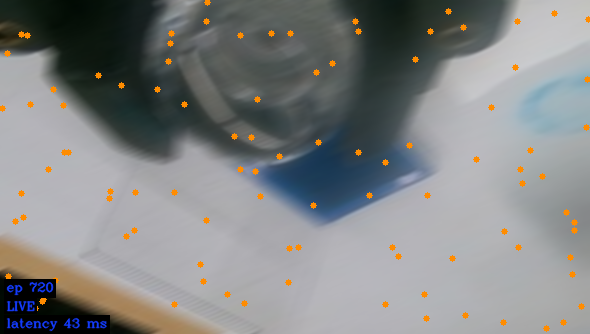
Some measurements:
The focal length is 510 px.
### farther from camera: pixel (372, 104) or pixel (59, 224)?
Pixel (59, 224)

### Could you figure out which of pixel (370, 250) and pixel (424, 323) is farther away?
Pixel (424, 323)

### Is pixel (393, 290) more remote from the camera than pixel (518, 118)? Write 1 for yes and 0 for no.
1

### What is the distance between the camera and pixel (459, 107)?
286 mm

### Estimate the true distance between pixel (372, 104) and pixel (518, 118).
239 mm

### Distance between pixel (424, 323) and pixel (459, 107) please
276 mm

